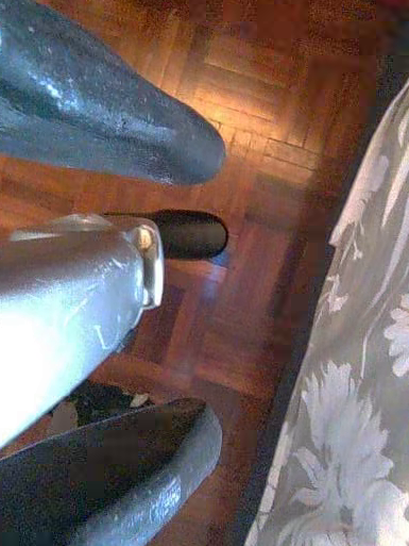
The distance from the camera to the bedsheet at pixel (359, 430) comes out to 30.2 cm.
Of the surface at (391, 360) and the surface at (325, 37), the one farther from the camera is the surface at (325, 37).
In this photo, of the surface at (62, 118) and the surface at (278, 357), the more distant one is the surface at (278, 357).
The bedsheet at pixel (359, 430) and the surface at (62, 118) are 30.5 cm apart.
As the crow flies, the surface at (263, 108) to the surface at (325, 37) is 13.4 cm.
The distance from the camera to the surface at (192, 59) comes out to 63.0 cm.
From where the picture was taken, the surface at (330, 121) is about 61.4 cm away.
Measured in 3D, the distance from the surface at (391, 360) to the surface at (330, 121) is 43.9 cm.
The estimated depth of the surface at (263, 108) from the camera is 62.6 cm.
